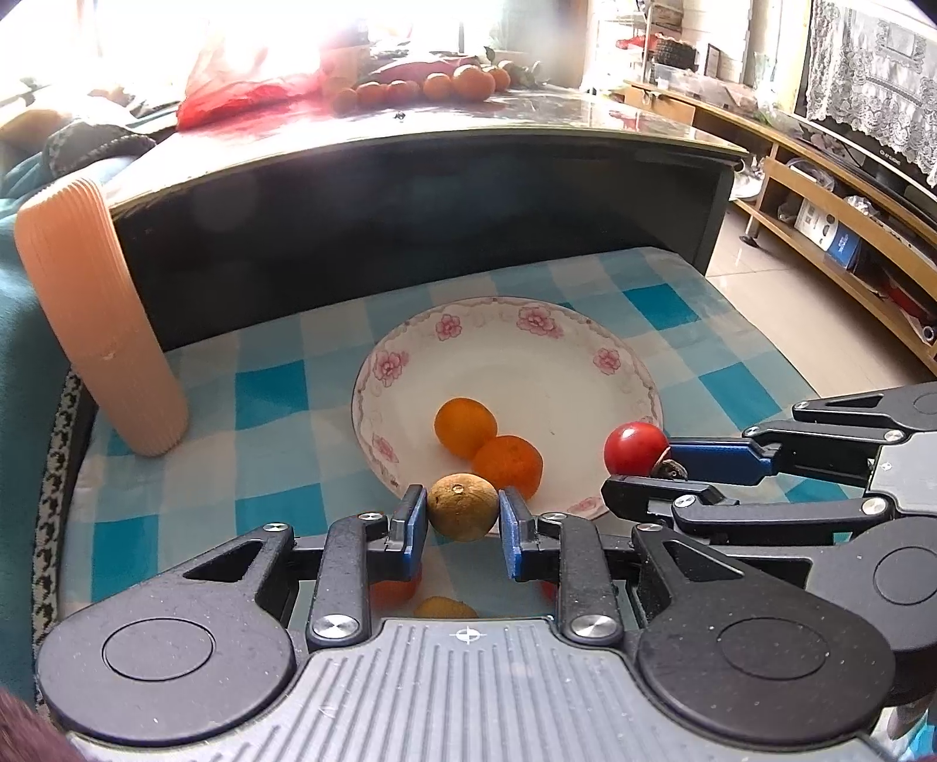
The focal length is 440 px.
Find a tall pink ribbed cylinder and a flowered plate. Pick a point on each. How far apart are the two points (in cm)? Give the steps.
Tall pink ribbed cylinder: at (95, 329), depth: about 16.9 cm
Flowered plate: at (557, 379), depth: about 28.9 cm
Gap across the image: about 25.9 cm
Depth gap = 28.9 - 16.9 = 12.0 cm
Total distance = sqrt(gap across the image^2 + depth gap^2) = sqrt(25.9^2 + 12.0^2) = 28.5 cm
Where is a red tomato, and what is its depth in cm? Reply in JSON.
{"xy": [636, 445], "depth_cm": 16.3}
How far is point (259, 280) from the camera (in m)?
0.308
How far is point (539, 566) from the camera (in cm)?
10.2
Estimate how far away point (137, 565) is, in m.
0.190
